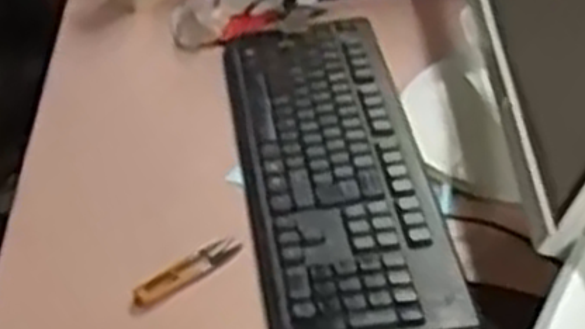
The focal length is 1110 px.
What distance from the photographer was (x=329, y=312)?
0.821 meters

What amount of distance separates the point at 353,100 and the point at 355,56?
0.059 meters

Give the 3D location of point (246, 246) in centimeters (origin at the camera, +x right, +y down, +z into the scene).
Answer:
(-3.8, 6.8, 91.3)

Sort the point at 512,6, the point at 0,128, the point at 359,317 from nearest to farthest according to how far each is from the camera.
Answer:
the point at 359,317, the point at 512,6, the point at 0,128

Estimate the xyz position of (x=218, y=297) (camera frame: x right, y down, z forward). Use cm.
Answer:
(-5.8, 10.5, 87.2)

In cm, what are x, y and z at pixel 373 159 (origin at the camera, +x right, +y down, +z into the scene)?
(6.9, -0.4, 95.6)

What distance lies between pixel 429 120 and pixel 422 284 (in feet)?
0.712

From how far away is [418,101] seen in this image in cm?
103.6

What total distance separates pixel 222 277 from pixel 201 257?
0.085 feet

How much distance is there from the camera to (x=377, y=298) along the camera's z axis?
0.831m

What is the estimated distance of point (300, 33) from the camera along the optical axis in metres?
1.126

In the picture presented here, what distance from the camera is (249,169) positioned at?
0.963m

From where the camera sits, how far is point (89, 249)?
87.6 centimetres

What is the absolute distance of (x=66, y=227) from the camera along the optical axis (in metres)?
0.884

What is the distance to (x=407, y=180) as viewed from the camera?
93.0 cm

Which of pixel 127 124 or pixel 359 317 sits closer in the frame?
pixel 359 317

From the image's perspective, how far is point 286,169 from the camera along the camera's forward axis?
954 mm

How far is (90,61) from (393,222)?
378 mm

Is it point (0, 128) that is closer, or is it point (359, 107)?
point (359, 107)

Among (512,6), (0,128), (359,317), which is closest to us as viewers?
(359,317)

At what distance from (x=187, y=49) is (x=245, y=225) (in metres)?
0.296

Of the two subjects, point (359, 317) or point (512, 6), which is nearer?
point (359, 317)

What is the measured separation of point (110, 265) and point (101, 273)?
0.011m
